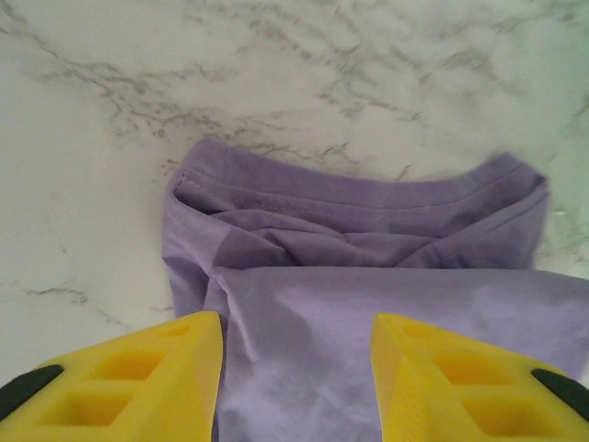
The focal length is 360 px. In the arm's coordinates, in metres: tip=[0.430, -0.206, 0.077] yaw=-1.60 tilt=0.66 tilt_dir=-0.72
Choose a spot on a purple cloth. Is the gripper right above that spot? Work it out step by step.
Purple cloth: pixel (297, 252)
Where the gripper would land: (249, 298)
Error right in the image: about 0.025 m
Error up in the image: about 0.014 m
Image right, in the arm's axes = (cos(yaw), sin(yaw)) = (cos(-1.60), sin(-1.60)) = (-0.029, -1.000)
Image up, in the arm's axes = (-sin(yaw), cos(yaw)) = (1.000, -0.029)
Move = error right * image right + error up * image up = 0.025 * (-0.029, -1.000) + 0.014 * (1.000, -0.029) = (0.013, -0.025) m
New position = tip + move = (0.430, -0.206) + (0.013, -0.025) = (0.443, -0.231) m
Length of the move = sqrt(0.013^2 + (-0.025)^2) = 0.028 m
Lined up (within 0.02 m)? 0.028 >= 0.02, so no
